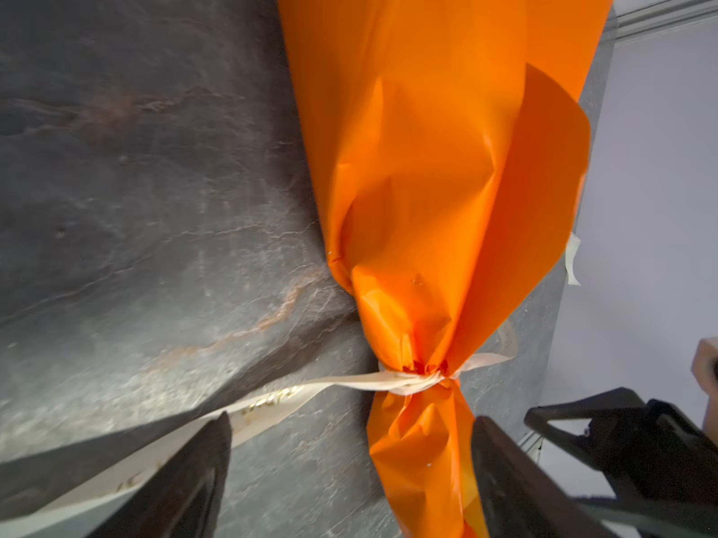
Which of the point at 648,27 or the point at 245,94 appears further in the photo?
the point at 648,27

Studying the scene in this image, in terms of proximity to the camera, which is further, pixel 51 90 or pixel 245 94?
pixel 245 94

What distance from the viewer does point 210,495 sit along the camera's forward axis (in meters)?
0.08

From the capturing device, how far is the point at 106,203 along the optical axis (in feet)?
0.37

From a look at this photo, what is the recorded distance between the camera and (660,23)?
1.772ft

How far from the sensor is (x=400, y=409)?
203mm

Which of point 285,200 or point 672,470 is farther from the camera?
point 672,470

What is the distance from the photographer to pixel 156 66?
0.379 ft

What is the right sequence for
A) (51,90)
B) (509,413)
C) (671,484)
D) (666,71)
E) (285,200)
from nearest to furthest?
(51,90)
(285,200)
(671,484)
(509,413)
(666,71)

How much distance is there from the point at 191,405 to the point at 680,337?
732 mm

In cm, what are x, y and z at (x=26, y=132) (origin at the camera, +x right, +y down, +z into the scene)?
(-11.2, -4.3, 9.5)

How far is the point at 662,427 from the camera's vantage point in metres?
0.23

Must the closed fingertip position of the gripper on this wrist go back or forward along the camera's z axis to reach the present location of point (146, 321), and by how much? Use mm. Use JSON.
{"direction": "forward", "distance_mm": 34}

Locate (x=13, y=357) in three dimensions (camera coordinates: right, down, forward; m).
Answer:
(-0.124, 0.029, 0.102)

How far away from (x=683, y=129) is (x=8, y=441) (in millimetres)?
833

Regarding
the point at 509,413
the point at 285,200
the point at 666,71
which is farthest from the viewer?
the point at 666,71

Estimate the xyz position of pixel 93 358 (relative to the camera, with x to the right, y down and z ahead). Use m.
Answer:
(-0.108, 0.034, 0.118)

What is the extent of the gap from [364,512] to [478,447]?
234mm

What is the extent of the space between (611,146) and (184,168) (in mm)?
721

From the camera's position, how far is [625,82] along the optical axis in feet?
1.86

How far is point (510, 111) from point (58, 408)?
19.2cm

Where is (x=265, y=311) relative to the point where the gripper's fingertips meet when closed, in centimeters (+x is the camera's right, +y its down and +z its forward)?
(-4.7, -2.7, 7.3)

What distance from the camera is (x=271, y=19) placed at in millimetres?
143

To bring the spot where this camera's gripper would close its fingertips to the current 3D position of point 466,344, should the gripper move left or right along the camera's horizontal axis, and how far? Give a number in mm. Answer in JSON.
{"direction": "right", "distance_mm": 60}

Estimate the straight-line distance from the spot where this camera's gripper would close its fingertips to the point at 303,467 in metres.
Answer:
0.14

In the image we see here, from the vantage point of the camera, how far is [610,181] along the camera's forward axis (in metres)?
0.58
